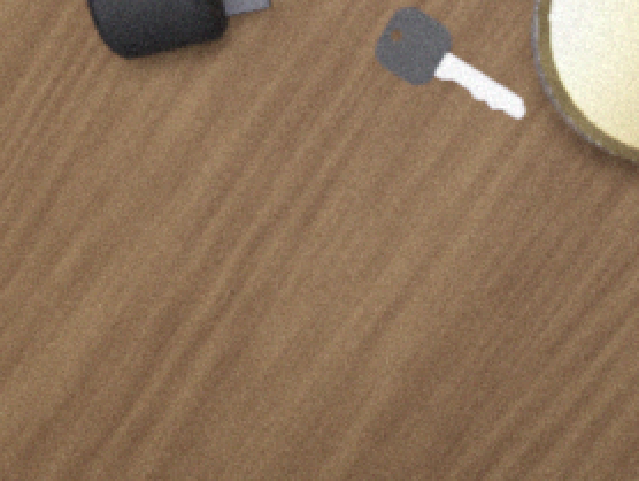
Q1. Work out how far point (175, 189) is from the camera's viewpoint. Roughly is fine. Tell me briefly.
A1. About 35 cm from the camera.

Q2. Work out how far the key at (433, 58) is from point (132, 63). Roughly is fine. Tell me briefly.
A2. Looks like 10 cm.

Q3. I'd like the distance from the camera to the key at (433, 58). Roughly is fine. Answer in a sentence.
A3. It's about 33 cm away.

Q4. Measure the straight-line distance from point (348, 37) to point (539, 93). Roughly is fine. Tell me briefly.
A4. approx 7 cm

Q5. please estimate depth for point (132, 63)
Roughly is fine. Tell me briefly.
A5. Approximately 35 cm.

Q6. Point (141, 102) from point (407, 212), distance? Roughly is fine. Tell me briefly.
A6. Estimated: 10 cm.

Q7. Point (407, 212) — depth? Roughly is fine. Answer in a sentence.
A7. The depth is 34 cm.

